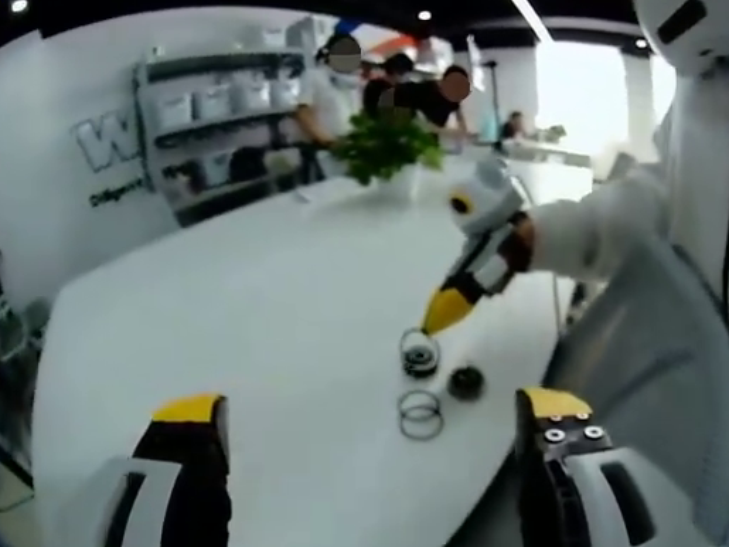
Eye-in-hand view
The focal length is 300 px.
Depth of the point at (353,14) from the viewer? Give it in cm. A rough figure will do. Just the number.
269
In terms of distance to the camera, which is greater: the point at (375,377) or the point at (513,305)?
point at (513,305)
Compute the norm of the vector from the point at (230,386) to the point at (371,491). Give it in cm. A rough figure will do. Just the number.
22
